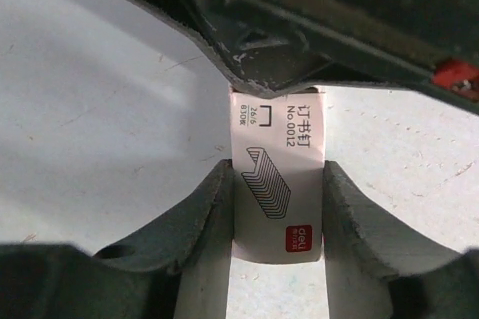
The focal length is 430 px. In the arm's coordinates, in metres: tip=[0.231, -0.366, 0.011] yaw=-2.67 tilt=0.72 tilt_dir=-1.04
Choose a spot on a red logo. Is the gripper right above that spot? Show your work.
Red logo: pixel (300, 232)
Where the gripper would land: (280, 169)
Gap right in the image ≈ 0.007 m
Gap up in the image ≈ -0.018 m
Image right, in the arm's axes = (cos(yaw), sin(yaw)) = (cos(-2.67), sin(-2.67)) = (-0.891, -0.454)
Image up, in the arm's axes = (-sin(yaw), cos(yaw)) = (0.454, -0.891)
Move = gap right * image right + gap up * image up = 0.007 * (-0.891, -0.454) + (-0.018) * (0.454, -0.891) = (-0.014, 0.013) m
Goal = tip + move = (0.231, -0.366) + (-0.014, 0.013) = (0.217, -0.353) m
Length of the move = sqrt((-0.014)^2 + 0.013^2) = 0.019 m
Lined up (within 0.02 m)? 0.019 < 0.02, so yes
